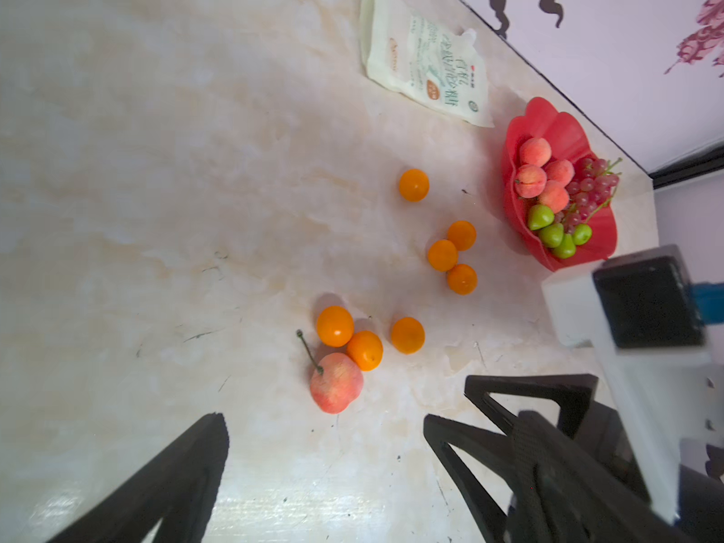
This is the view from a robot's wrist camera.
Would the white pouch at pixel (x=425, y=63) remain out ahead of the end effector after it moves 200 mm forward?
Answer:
Yes.
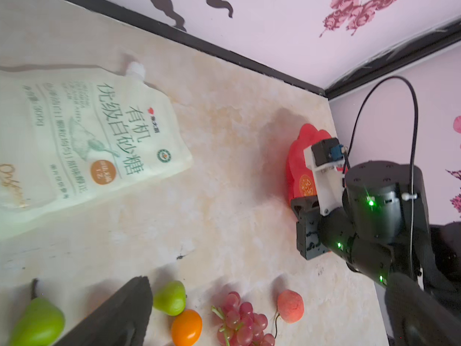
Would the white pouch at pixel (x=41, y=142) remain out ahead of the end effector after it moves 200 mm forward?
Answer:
No.
